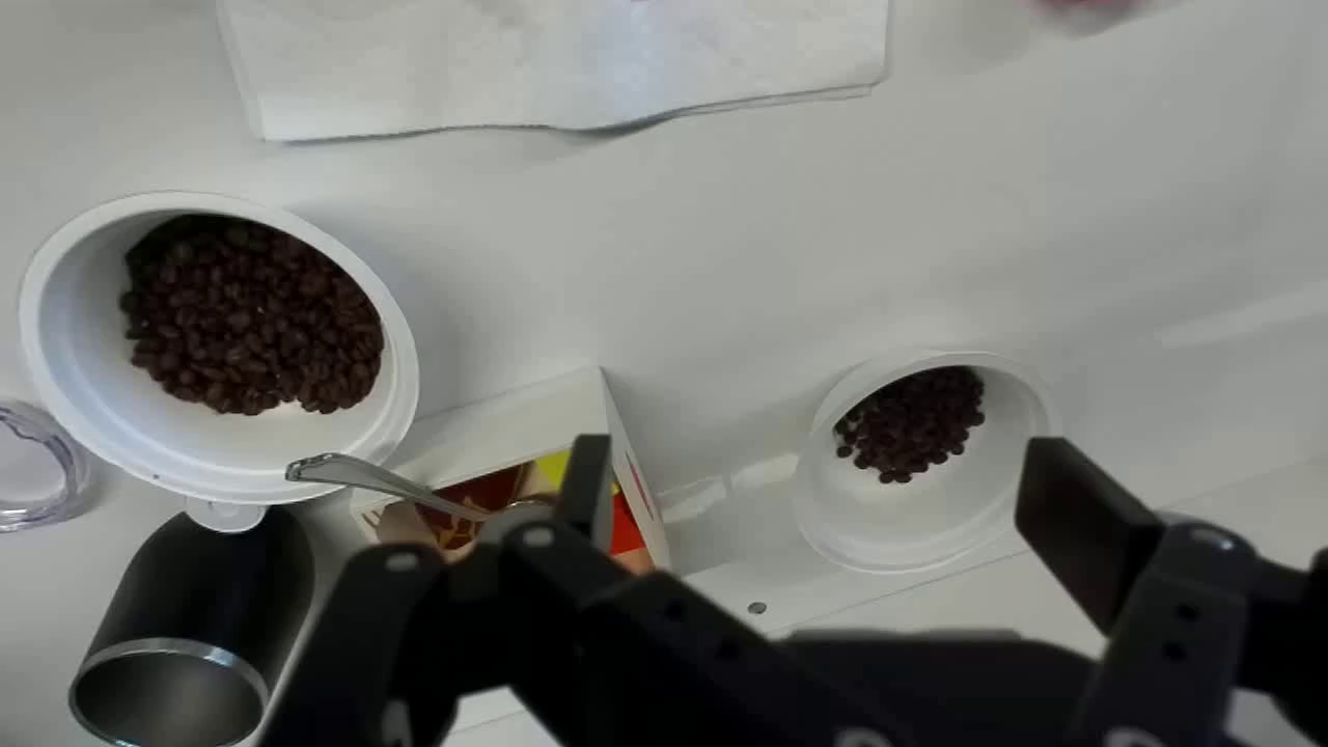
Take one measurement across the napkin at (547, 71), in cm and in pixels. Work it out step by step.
Real span ≈ 28.3 cm
Edge pixels: (233, 71), (884, 71)
Span in the image = 884 - 233 = 651 px
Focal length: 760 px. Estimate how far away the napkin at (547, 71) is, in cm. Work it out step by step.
Depth = focal length · real span / span in the image = 760 · 28.3 / 651 = 33.0 cm
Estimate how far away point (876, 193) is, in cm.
38.7
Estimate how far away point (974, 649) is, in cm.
9.4
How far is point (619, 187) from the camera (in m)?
0.366
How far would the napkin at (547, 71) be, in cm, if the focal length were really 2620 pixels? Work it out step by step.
Depth = focal length · real span / span in the image = 2620 · 28.3 / 651 = 113.9 cm
